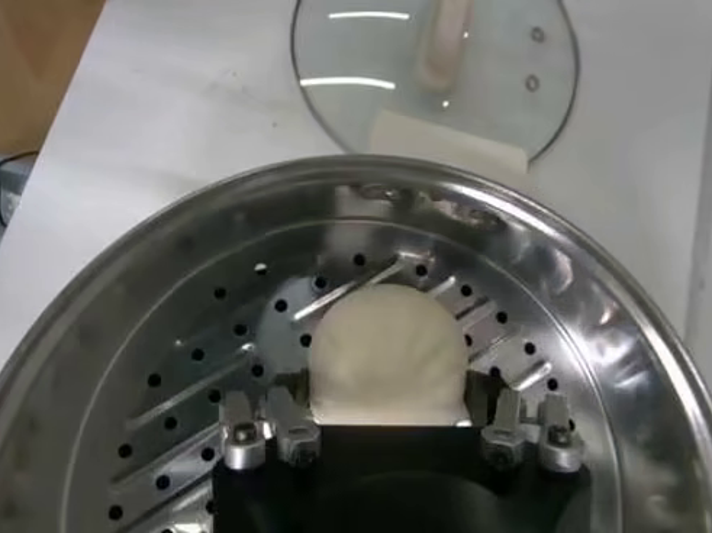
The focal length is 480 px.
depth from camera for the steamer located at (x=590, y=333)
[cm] 22.4cm
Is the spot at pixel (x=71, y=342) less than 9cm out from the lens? no
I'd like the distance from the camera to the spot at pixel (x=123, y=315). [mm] 219mm
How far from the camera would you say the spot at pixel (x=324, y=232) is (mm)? 256mm
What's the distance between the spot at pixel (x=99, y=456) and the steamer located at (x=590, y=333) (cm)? 24.4cm
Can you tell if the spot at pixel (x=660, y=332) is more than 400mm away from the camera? no
